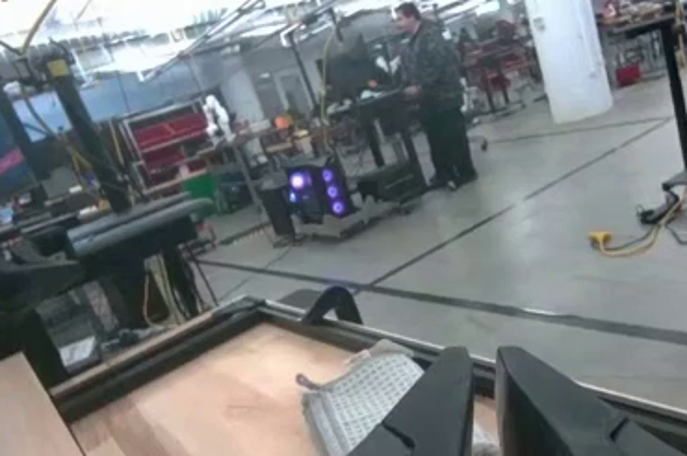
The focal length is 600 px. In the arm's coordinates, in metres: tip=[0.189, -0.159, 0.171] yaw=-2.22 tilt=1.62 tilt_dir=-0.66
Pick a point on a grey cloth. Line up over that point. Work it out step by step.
Grey cloth: at (349, 403)
Where the gripper would land: below the image
Gap right in the image ≈ -0.117 m
Gap up in the image ≈ 0.325 m
Image right, in the arm's axes = (cos(yaw), sin(yaw)) = (cos(-2.22), sin(-2.22)) = (-0.605, -0.797)
Image up, in the arm's axes = (-sin(yaw), cos(yaw)) = (0.797, -0.605)
Move = gap right × image right + gap up × image up = -0.117 × (-0.605, -0.797) + 0.325 × (0.797, -0.605) = (0.330, -0.103) m
Target = tip + move = (0.189, -0.159) + (0.330, -0.103) = (0.519, -0.262) m
Distance to move = √(0.330² + (-0.103)²) = 0.346 m
Lined up already (within 0.02 m)? 0.346 ≥ 0.02, so no
